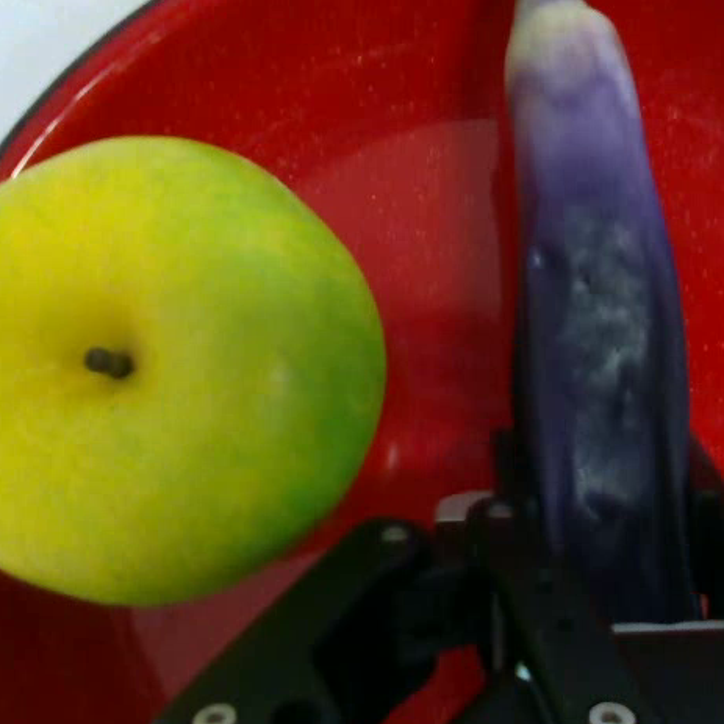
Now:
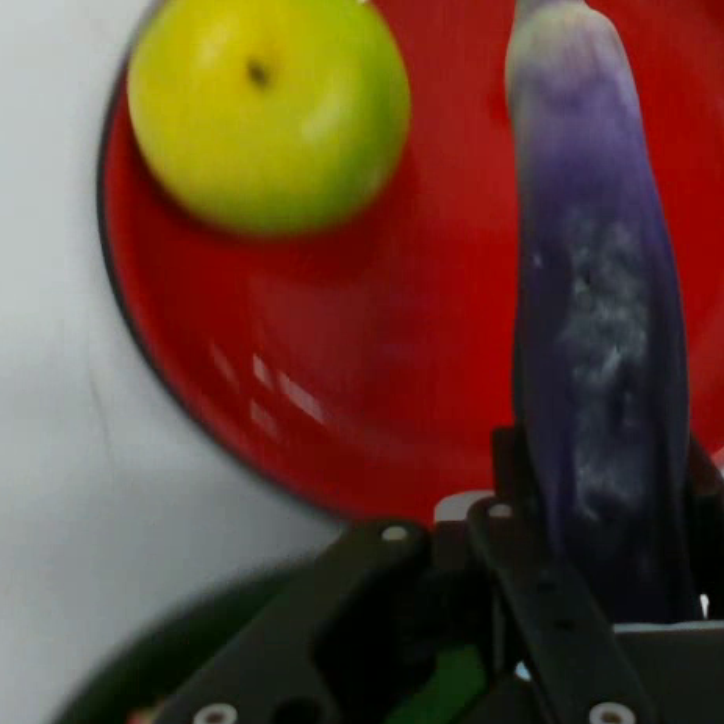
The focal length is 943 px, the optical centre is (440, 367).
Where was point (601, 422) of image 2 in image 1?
moved
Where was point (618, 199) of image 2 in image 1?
moved
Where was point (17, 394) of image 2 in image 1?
out of view
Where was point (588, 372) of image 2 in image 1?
moved
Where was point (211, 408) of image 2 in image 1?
out of view
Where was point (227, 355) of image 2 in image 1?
out of view
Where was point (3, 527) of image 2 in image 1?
out of view
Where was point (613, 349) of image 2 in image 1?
moved
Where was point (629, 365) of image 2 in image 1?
moved
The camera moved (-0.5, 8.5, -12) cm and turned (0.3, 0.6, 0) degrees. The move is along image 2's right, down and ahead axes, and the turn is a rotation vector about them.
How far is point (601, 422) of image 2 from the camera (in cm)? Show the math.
Same point in image 1: it moved, so can't triangulate
Estimated depth ≈ 15.1 cm
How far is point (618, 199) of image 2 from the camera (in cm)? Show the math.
Same point in image 1: it moved, so can't triangulate
Estimated depth ≈ 16.1 cm
